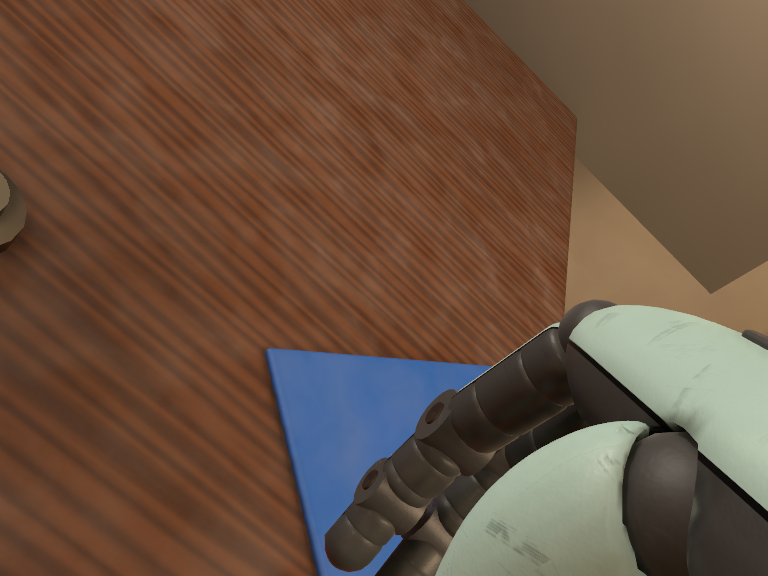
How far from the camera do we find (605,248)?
7.600 feet

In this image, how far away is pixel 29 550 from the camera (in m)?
0.247

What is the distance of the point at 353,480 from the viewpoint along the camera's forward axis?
0.357m

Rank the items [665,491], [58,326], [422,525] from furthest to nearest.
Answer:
[58,326]
[422,525]
[665,491]

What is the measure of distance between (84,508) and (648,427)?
0.818 feet

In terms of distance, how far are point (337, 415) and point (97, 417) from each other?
13.0 centimetres

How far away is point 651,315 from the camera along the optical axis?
100 millimetres

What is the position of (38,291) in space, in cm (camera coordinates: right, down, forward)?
(-15.7, 0.2, 30.6)

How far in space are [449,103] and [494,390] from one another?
67.5cm

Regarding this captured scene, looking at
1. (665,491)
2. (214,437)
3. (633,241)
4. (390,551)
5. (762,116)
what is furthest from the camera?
(633,241)

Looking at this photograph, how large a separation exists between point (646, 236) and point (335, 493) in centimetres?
213.0

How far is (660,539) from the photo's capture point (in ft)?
0.229

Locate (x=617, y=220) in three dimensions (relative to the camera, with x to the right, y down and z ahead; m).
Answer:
(0.778, -0.225, 2.250)

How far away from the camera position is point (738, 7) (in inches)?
40.35

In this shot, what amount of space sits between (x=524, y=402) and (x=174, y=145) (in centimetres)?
35.2

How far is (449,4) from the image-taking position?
978 mm

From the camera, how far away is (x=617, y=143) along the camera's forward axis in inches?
46.58

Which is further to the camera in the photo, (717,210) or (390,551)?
(717,210)

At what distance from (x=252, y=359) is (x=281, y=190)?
0.147m

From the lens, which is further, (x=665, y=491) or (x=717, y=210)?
(x=717, y=210)

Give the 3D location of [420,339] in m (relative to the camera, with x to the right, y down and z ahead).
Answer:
(0.026, 0.036, 0.477)

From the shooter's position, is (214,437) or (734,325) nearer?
(214,437)

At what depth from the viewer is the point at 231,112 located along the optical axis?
48.0 cm
